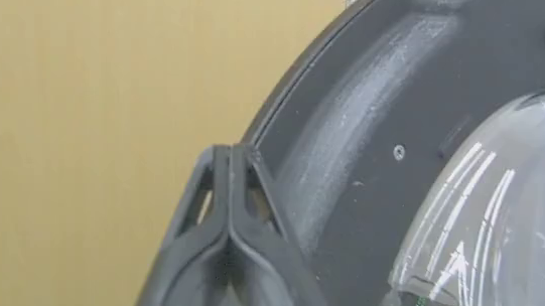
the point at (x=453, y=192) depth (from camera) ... 10 in
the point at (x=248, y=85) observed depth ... 39 in
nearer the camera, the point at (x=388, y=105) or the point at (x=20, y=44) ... the point at (x=388, y=105)
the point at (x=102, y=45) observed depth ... 29 in
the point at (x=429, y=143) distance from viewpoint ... 10 in
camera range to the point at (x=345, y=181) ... 9 in
